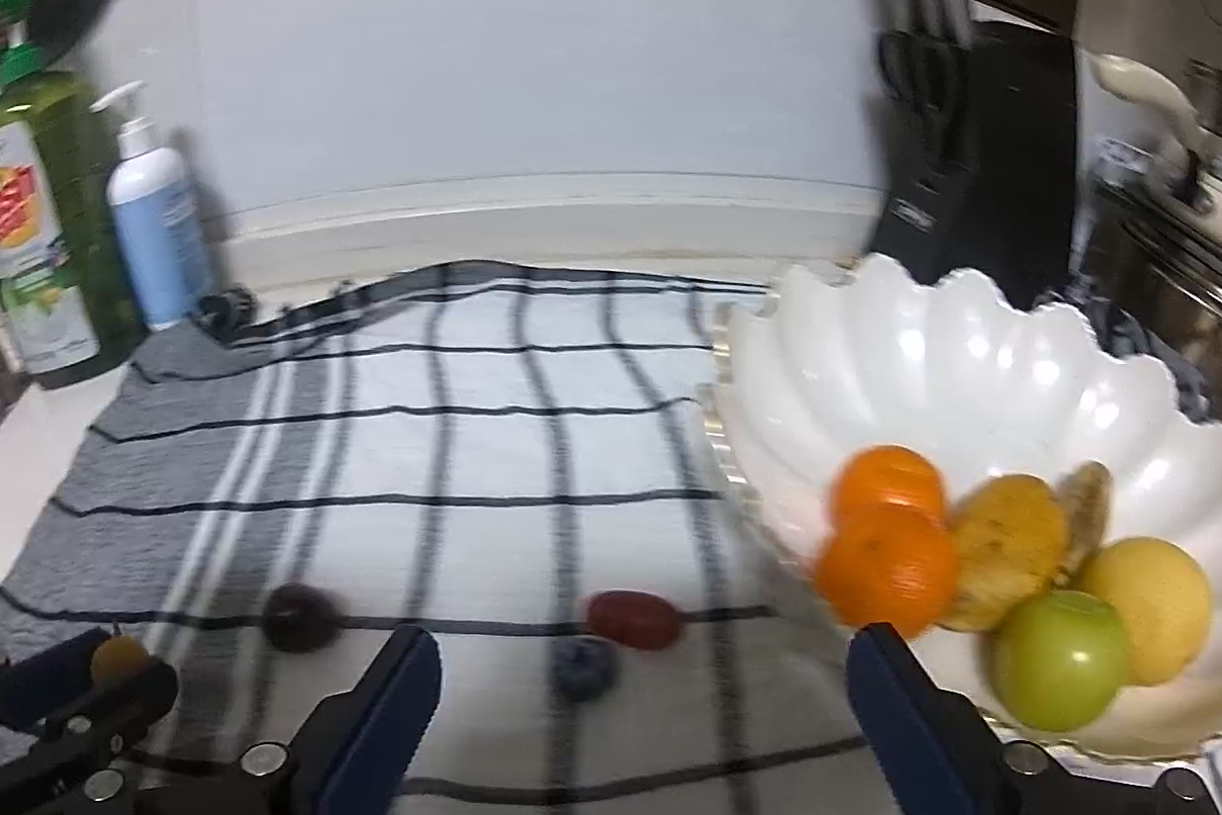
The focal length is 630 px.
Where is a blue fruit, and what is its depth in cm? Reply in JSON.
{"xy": [586, 668], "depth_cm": 18.6}
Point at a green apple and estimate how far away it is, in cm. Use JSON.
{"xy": [1061, 661], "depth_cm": 15.2}
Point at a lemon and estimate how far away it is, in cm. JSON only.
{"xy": [1145, 611], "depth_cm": 16.0}
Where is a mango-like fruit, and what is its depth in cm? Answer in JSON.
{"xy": [1009, 540], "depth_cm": 19.3}
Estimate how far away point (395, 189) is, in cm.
39.5
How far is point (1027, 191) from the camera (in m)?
0.340
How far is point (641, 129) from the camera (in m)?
0.402
